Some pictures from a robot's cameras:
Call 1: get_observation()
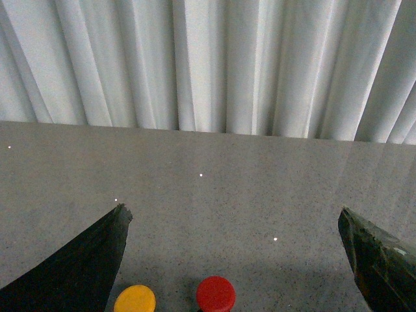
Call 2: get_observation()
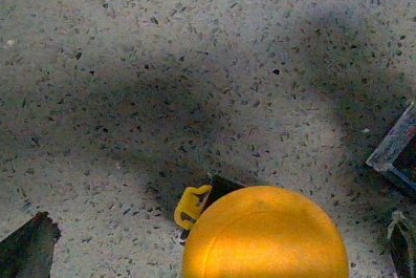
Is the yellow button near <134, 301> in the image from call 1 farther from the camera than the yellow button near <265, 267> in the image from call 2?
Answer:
yes
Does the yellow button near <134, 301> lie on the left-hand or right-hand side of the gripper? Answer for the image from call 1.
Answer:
left
